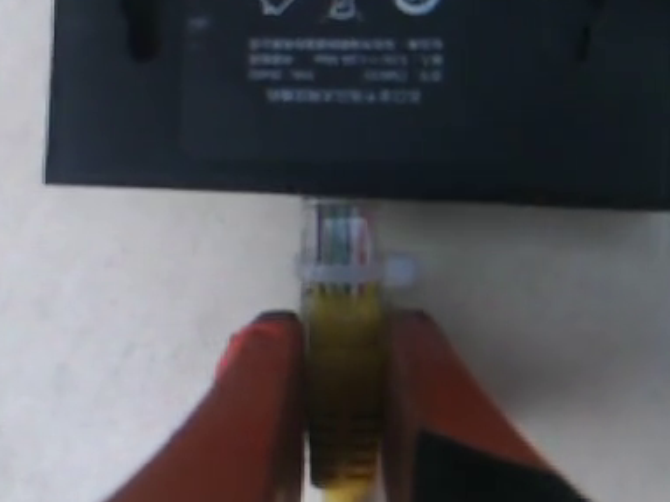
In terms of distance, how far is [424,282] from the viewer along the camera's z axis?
130 millimetres

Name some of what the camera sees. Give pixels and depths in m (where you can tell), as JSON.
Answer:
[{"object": "flat black plastic box", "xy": [375, 27], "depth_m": 0.104}, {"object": "thin yellow ethernet cable", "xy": [340, 420]}]

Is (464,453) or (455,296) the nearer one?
(464,453)

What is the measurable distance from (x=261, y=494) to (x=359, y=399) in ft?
0.12

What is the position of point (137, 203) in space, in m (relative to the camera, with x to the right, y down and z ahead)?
(-0.032, -0.008, 0.138)

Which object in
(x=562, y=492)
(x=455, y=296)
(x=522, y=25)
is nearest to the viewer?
(x=562, y=492)

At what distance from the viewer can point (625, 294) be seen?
12.5 centimetres

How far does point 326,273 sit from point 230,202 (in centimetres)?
3.0

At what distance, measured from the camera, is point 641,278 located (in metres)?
0.12

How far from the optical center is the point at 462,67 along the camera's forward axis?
0.336 ft

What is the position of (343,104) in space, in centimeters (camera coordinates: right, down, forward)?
(0.1, -1.8, 10.5)

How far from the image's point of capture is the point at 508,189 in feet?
0.34

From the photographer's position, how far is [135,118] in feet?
0.36

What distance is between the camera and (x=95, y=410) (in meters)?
0.14

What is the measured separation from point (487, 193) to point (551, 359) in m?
0.04

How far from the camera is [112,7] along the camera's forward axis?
0.364 feet

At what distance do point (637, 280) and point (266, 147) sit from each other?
57 mm

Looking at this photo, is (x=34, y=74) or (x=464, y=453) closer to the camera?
(x=464, y=453)
